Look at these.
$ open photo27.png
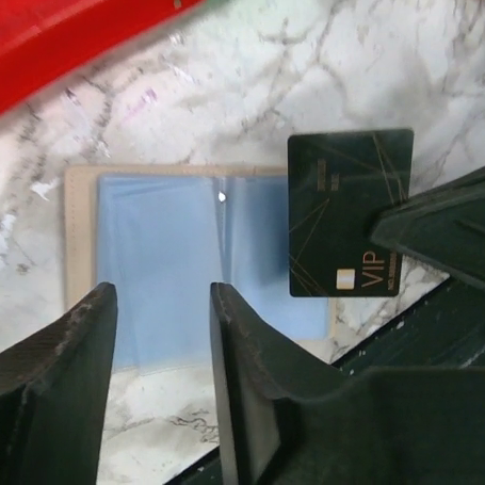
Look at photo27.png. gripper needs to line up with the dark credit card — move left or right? right
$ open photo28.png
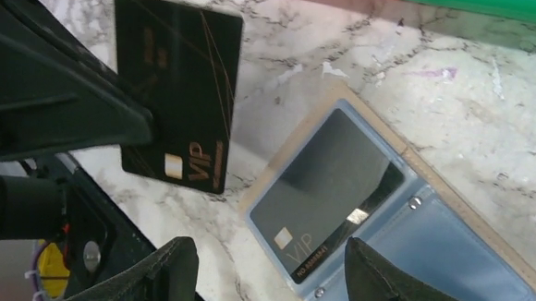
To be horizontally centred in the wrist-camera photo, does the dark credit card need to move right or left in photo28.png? right
